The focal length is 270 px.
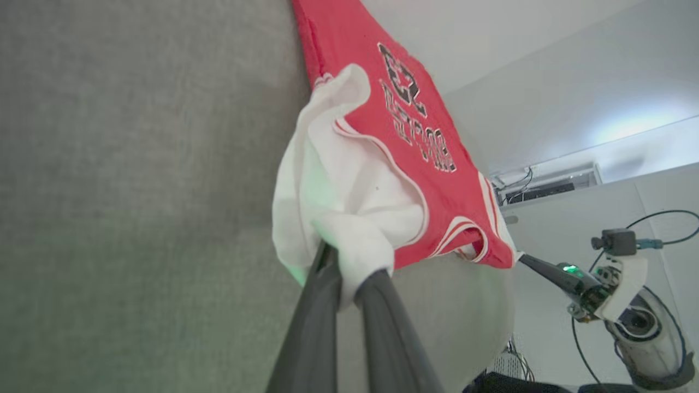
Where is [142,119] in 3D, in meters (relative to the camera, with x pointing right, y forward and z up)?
(-0.092, 0.116, 0.040)

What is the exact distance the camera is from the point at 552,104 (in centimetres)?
78.1

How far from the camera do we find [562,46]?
0.572 meters

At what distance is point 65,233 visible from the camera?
3.58 inches

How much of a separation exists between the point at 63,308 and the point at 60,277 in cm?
1.1

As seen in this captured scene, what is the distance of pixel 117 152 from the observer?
10.7cm

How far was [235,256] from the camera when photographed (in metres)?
0.134

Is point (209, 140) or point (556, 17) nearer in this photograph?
point (209, 140)

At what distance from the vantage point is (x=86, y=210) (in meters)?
0.096

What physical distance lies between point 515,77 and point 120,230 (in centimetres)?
83.0

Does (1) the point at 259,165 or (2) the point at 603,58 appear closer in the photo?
(1) the point at 259,165

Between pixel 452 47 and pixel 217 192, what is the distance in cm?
62.2

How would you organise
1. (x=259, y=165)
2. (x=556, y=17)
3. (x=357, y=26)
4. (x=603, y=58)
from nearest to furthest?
(x=259, y=165), (x=357, y=26), (x=556, y=17), (x=603, y=58)

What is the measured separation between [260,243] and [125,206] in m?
0.062

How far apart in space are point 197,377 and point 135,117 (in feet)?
0.389

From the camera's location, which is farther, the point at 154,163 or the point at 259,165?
the point at 259,165

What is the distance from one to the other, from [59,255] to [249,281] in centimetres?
7.3

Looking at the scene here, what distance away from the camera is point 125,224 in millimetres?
105

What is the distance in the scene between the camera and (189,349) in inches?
4.49

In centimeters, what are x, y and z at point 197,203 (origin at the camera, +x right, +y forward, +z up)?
(-7.2, 12.5, 0.3)

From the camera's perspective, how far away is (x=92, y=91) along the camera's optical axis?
0.104 metres

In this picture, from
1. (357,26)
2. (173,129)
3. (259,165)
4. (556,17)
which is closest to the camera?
(173,129)

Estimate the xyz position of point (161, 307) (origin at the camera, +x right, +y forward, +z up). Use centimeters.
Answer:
(-7.9, 10.9, -4.1)
